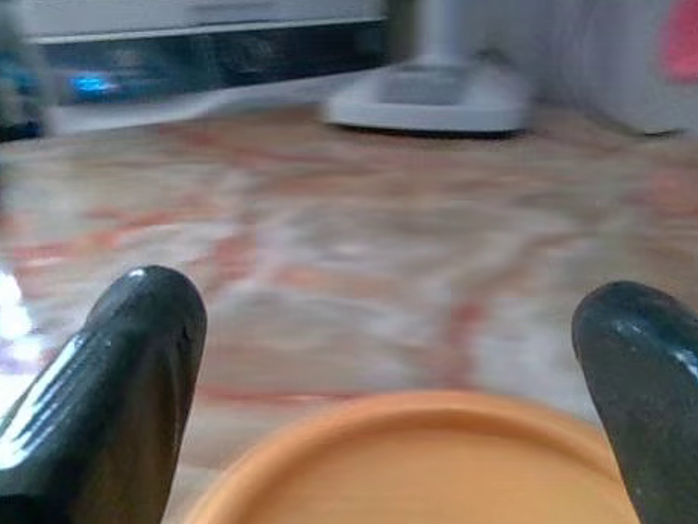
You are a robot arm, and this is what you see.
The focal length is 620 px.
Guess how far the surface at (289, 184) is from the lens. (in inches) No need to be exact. 21 in
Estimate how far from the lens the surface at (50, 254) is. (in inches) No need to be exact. 17 in
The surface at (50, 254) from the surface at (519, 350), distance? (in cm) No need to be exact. 32 cm
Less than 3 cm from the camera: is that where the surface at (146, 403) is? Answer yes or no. no
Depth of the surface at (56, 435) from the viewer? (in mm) 60 mm
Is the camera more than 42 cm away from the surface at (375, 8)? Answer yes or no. yes
